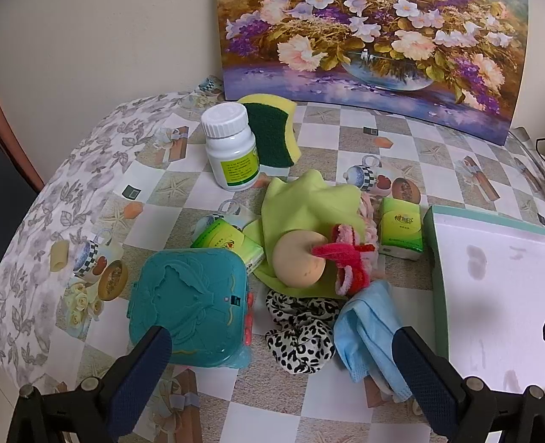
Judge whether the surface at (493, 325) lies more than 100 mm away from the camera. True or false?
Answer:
true
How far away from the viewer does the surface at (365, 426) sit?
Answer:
The depth is 15.6 cm.
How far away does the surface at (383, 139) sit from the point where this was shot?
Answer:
Somewhere near 37.0 cm.
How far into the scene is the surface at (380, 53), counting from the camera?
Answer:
I'd say 36.1 cm.
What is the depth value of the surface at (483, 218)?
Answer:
That's 24.3 cm.
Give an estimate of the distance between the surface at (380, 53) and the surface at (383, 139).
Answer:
The distance is about 17.1 cm.
